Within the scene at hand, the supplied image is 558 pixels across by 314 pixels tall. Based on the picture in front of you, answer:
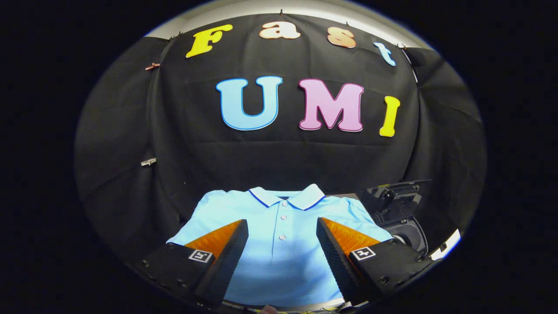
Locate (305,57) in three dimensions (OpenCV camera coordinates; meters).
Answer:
(0.124, -0.617, 0.526)

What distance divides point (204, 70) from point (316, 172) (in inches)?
35.82

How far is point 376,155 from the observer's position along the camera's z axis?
29.36 inches

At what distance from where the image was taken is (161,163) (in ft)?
2.215

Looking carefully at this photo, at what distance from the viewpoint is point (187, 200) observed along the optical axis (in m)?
0.836

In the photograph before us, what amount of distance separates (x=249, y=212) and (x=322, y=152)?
0.578 metres

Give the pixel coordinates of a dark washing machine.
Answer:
(399, 214)

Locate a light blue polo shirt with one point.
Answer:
[282,257]

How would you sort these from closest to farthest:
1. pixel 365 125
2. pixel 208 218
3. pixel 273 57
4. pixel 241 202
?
pixel 208 218
pixel 241 202
pixel 273 57
pixel 365 125

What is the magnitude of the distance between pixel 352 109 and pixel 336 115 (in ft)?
0.354

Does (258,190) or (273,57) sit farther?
(273,57)

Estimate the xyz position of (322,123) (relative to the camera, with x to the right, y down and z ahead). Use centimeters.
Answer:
(20.5, -23.0, 67.4)

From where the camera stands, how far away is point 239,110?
24.79 inches

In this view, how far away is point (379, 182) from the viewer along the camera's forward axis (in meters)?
0.821

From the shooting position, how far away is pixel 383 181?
0.816 meters

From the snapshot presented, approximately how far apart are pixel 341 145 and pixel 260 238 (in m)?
0.678

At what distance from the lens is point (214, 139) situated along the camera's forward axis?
68.7 cm

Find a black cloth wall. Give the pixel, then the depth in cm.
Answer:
(279, 161), 74.9 cm

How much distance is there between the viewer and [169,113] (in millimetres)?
592

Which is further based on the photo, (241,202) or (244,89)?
(244,89)
